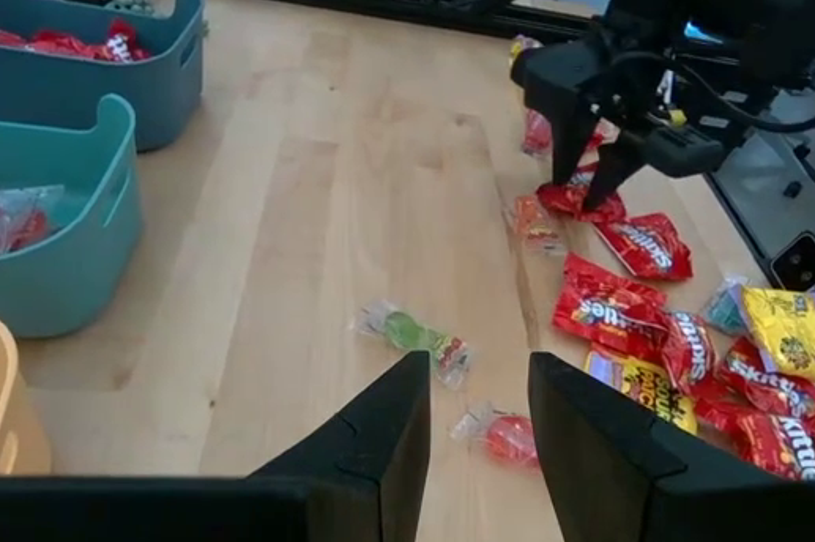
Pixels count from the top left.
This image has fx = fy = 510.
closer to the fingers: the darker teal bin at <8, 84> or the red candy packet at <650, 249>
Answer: The red candy packet
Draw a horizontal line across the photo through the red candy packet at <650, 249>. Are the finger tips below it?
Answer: Yes
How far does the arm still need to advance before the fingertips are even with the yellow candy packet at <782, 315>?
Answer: 245 mm
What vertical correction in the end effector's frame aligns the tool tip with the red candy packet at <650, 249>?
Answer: Down 59 mm
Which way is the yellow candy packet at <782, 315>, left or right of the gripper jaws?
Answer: Right
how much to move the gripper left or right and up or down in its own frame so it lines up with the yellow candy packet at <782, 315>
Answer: Right 238 mm, down 94 mm
